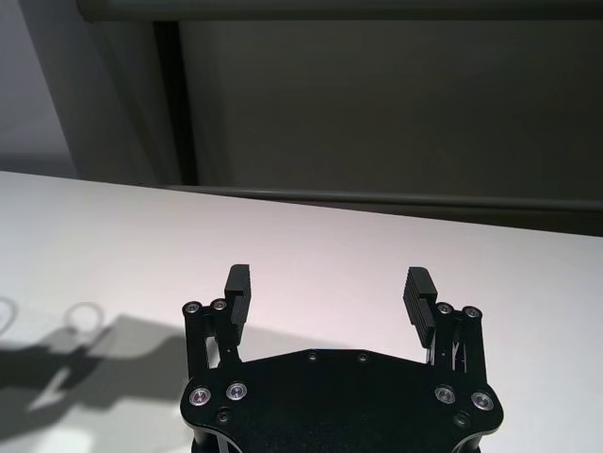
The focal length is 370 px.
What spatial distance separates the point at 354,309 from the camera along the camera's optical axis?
313 millimetres

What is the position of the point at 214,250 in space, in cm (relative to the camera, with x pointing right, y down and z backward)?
(-9.4, 2.1, -39.0)

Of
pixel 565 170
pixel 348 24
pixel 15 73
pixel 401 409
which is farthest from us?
pixel 565 170

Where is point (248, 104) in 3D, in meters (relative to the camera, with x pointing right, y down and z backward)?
(-0.132, -0.301, -0.884)

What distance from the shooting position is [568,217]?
2.833 ft

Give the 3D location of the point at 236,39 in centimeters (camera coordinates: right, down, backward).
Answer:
(-14.9, -42.2, -81.5)

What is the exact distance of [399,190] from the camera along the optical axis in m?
0.96

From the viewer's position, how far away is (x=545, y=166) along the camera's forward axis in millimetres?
886

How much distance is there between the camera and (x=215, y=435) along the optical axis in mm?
101

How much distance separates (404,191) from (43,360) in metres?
0.85

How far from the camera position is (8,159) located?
626 millimetres

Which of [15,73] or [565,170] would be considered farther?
[565,170]

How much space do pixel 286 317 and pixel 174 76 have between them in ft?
2.62

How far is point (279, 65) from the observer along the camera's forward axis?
0.83 m

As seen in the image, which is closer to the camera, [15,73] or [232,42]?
[15,73]

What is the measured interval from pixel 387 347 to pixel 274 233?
190mm

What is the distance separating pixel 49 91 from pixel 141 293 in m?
0.42

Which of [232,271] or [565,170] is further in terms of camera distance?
[565,170]

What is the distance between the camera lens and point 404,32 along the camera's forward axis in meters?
0.77

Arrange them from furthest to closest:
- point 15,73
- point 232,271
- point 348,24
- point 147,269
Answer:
1. point 348,24
2. point 15,73
3. point 147,269
4. point 232,271

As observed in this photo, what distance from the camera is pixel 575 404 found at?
23.6 cm

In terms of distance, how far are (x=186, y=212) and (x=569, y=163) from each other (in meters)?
0.89

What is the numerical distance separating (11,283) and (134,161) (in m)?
0.50
